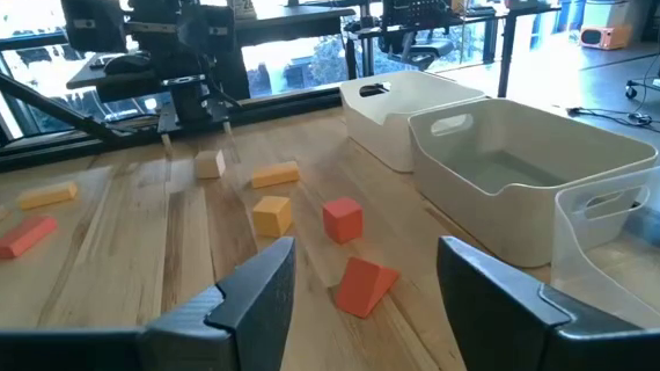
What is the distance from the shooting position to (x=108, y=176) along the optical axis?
0.559 m

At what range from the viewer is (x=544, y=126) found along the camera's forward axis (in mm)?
398

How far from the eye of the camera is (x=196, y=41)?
1.577ft

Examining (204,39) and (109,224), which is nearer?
(109,224)

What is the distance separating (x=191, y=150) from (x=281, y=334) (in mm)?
586

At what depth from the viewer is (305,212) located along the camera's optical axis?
41.8cm

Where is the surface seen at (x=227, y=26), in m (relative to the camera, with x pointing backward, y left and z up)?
(-0.489, 0.133, 0.207)

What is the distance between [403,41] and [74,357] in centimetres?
353.9

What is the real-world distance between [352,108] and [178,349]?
523 millimetres

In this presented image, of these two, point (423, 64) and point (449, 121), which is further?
point (423, 64)

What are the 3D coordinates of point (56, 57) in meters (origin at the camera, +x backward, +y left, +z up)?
(-3.164, 2.300, 1.074)

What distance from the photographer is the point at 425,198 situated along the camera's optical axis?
418mm

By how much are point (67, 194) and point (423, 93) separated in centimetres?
53.5

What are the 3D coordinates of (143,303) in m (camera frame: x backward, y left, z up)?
(-0.315, 0.157, -0.099)

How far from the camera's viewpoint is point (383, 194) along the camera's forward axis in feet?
1.436

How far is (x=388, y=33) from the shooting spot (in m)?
2.462

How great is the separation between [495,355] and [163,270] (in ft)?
1.106

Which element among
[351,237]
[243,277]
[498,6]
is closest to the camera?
[243,277]

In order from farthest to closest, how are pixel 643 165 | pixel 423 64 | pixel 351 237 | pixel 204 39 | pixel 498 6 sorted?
pixel 423 64 > pixel 498 6 > pixel 204 39 > pixel 351 237 > pixel 643 165

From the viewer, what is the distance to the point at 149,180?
0.533 metres

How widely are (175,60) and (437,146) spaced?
434mm

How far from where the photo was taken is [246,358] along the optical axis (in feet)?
0.210
